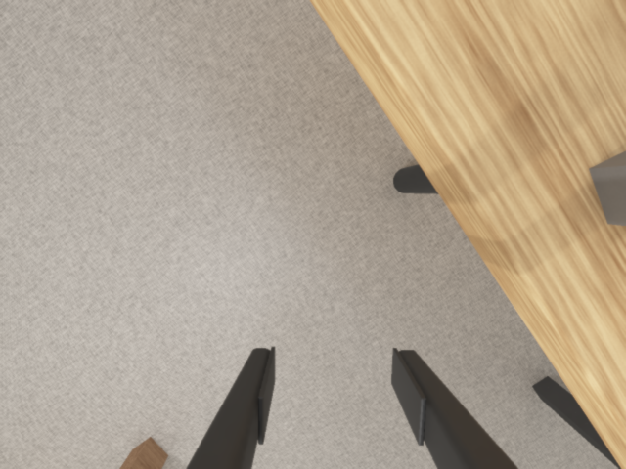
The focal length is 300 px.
| camera range to point (11, 439) | 115 centimeters. |
| depth of point (6, 193) | 102 centimeters. |
| spatial distance point (194, 265) to point (260, 209) | 32 centimeters. |
| front-most of point (598, 454), point (260, 209) | Point (260, 209). |
